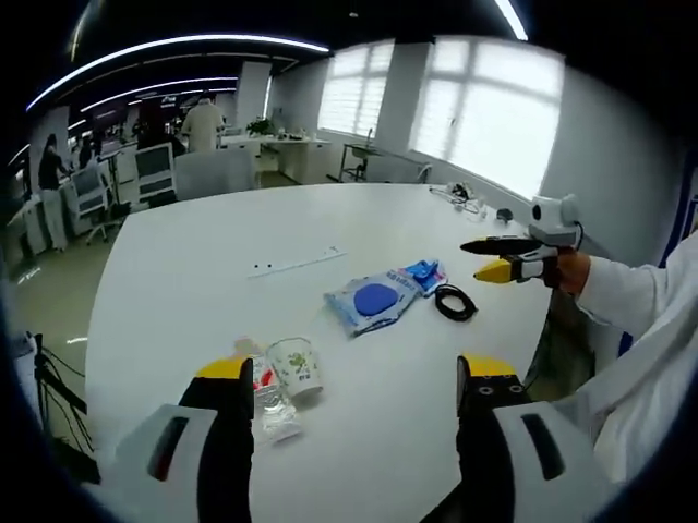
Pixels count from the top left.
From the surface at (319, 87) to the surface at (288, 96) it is 1.47 m.
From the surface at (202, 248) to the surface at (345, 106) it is 3.99 m.
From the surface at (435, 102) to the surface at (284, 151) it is 2.77 m.
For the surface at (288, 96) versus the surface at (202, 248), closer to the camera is the surface at (202, 248).
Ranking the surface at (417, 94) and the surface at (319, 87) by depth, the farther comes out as the surface at (319, 87).
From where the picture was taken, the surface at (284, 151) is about 3.77 m away.
